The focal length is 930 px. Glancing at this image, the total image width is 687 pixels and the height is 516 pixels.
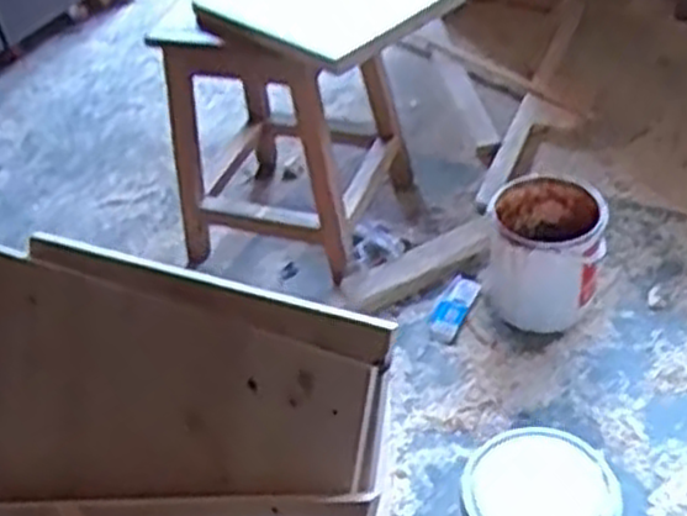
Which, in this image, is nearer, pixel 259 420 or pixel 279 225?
pixel 259 420

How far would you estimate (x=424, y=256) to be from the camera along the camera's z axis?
1.684 metres

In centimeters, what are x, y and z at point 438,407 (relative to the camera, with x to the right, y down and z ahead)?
(14.9, 23.5, 145.5)

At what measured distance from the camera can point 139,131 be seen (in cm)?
231.8

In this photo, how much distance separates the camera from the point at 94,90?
2.341 meters

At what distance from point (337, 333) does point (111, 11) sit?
1.654 m

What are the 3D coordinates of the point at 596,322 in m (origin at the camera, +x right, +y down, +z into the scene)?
(0.422, 0.108, 1.542)

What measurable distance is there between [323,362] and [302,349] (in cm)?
3.4

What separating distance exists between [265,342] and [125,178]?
39.02 inches

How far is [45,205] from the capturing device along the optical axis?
2251mm

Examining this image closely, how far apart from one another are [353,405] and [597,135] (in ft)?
3.289

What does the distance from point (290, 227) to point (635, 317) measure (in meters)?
0.639

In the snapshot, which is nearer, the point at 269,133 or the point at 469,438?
the point at 469,438

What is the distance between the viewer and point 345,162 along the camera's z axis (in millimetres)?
1880

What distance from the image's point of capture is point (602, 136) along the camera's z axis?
1.858 m

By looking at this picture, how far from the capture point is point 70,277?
1.406 meters

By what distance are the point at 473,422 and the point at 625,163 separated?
0.663 m

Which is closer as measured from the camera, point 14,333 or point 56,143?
point 14,333

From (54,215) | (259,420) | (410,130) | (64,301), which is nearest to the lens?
(259,420)

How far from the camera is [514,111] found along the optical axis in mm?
1951

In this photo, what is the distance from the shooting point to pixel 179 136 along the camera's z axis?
1.507 metres

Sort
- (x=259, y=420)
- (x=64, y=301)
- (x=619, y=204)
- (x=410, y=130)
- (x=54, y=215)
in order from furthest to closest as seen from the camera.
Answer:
1. (x=54, y=215)
2. (x=410, y=130)
3. (x=619, y=204)
4. (x=64, y=301)
5. (x=259, y=420)

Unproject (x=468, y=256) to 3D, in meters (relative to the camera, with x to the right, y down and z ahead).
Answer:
(0.220, -0.003, 1.636)
